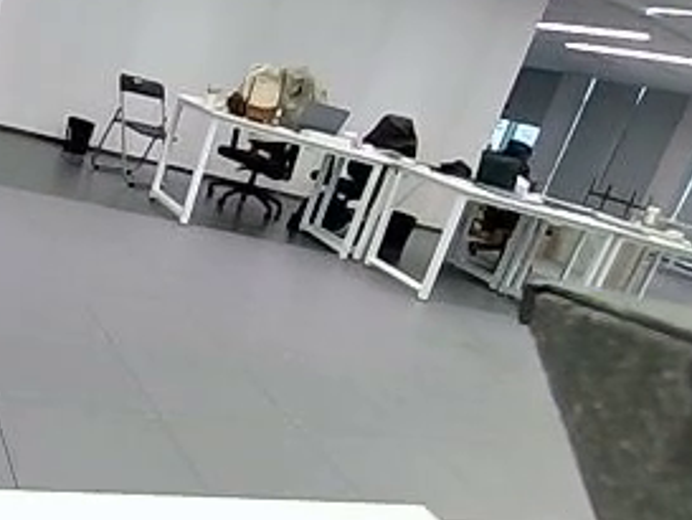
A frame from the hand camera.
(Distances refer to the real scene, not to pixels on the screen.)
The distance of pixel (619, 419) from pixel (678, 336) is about 13 millimeters.
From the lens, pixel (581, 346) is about 97 millimeters away.
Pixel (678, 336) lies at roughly 83 millimeters from the camera.
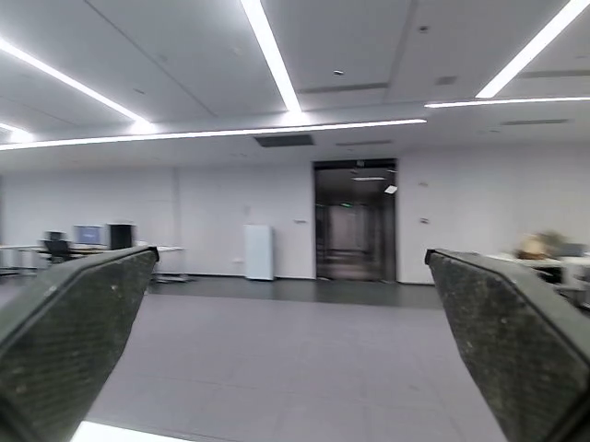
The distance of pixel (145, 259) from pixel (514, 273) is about 106 millimeters.
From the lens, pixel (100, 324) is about 77 millimeters away.
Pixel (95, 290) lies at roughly 75 millimeters from the camera.
